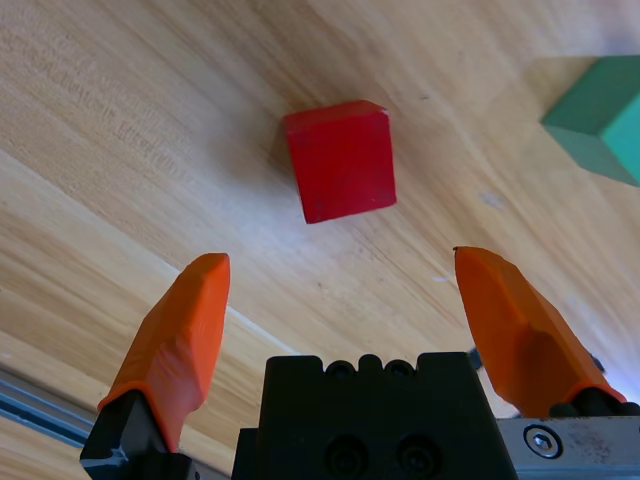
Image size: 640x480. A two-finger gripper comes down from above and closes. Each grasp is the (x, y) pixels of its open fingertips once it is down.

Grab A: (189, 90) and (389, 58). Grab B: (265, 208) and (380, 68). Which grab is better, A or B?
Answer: B

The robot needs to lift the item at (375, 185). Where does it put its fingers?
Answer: [[267, 168], [398, 139]]

